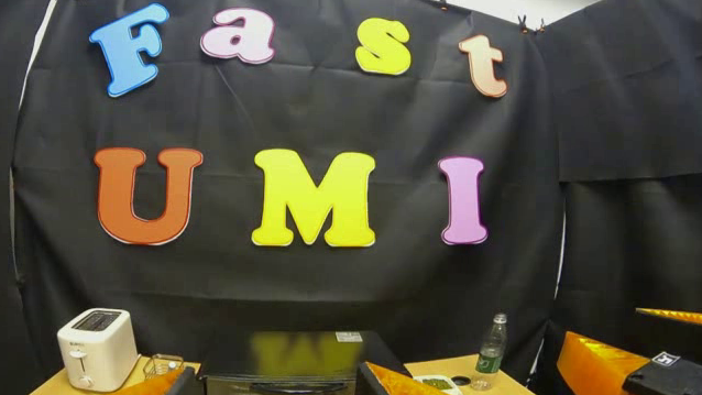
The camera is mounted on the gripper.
Q1. Which object lies further away from the lens, the electric oven at [286, 391] or the spot at [106, 48]?
A1. The spot at [106, 48]

Q2. How far back from the lens is the spot at [223, 382]?
A2. ~37.5 centimetres

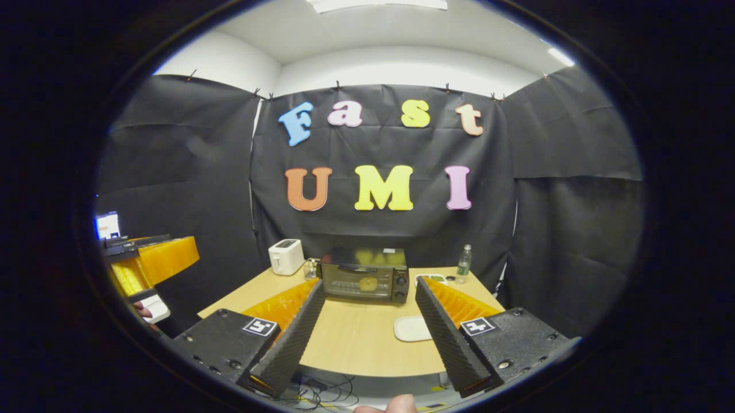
Q3. Which object lies further away from the lens, the spot at [229, 276] or the oven at [366, 273]?
A3. The spot at [229, 276]

Q4. How far back from the lens is the bare white plate at [411, 328]?
A4. ~48.3 centimetres

